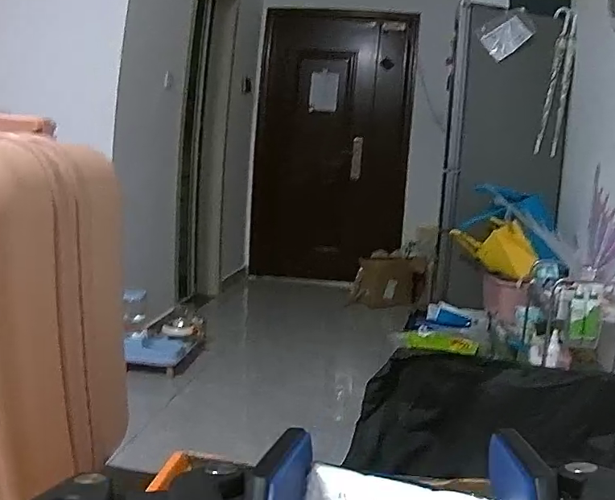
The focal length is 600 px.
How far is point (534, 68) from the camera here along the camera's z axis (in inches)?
102.30

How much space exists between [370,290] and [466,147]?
1574 mm

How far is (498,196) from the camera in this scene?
240.3 cm

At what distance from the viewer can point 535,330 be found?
1.938 m

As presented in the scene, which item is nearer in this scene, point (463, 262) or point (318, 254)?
point (463, 262)

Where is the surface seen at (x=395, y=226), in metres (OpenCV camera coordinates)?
(0.665, -0.179, 4.546)

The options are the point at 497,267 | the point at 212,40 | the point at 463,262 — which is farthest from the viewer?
the point at 212,40

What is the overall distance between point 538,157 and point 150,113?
187.7 centimetres

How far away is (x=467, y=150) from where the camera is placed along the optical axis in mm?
2712

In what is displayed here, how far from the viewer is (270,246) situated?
15.494ft

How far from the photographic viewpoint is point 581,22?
2.375 m

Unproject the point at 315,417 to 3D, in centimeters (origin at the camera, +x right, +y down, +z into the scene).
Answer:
(2.4, 64.6, 228.1)

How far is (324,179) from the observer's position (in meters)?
4.577

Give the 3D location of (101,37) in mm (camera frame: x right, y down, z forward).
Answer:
(-925, -931, 2433)

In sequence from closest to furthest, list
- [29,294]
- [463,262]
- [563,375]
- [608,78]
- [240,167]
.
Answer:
[29,294] < [563,375] < [608,78] < [463,262] < [240,167]

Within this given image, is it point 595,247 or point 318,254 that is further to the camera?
point 318,254

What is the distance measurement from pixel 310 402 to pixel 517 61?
5.918ft

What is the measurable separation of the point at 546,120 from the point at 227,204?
225.7cm

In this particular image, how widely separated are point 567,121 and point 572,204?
1.506 ft

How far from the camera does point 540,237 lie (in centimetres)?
212.4

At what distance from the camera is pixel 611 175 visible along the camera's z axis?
6.331ft

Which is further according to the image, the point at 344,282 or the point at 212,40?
the point at 344,282

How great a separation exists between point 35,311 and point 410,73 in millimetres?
4360
